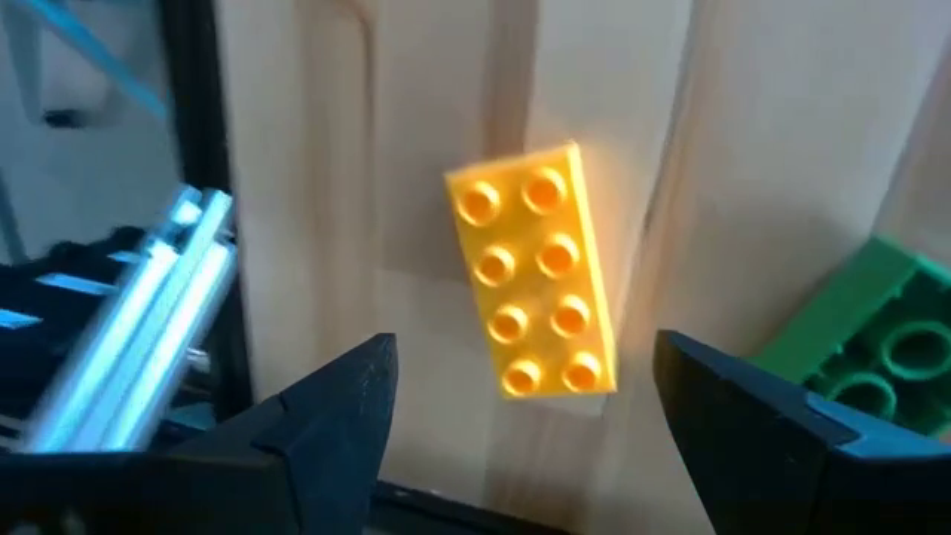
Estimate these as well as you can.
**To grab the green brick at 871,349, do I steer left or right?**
right

